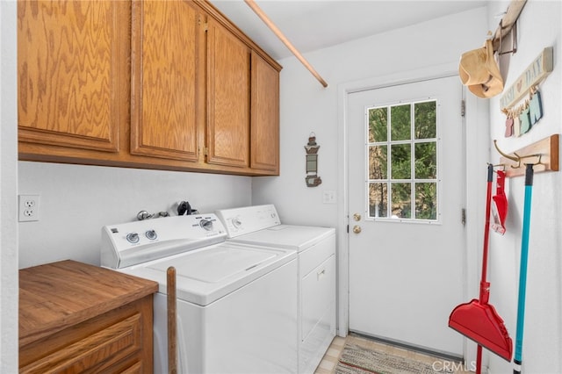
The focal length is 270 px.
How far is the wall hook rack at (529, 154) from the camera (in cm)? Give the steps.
Edges: (494, 148), (559, 141)
Actual span ≈ 24.7 cm
Span in the image = sqrt((559 - 494)^2 + (148 - 141)^2) = 65 px
Depth = focal length * actual span / span in the image = 270 * 24.7 / 65 = 102.6 cm
